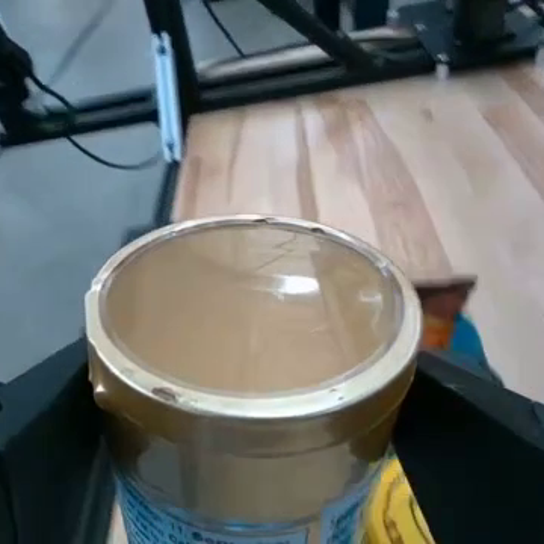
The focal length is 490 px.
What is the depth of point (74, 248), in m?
1.954
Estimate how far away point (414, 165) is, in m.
0.471
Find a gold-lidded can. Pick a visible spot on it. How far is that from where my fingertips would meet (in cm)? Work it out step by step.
Where the fingertips would meet: at (248, 359), depth ≈ 10.9 cm
Gold-lidded can: at (253, 355), depth ≈ 8.3 cm
Ahead = object depth − fingertip depth = 8.3 − 10.9 = -2.6 cm
Right of the fingertips ≈ -0.2 cm
Down from the fingertips ≈ -0.5 cm
Total distance = √(ahead² + right² + down²) = √((-2.6)² + (-0.2)² + (-0.5)²) = 2.7 cm
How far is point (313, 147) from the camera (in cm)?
53.5
